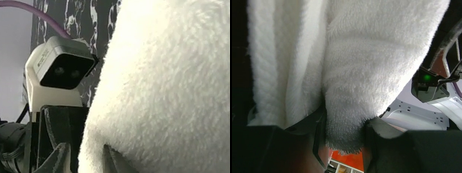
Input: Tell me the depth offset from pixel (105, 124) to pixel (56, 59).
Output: Pixel (56, 59) sits 10.5cm further back.
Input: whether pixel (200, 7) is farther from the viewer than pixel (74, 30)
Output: no
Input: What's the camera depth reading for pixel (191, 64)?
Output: Roughly 12.3cm from the viewpoint.
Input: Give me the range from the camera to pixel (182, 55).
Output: That's 12.3cm.
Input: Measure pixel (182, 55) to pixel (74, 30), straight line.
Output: About 32.1cm.
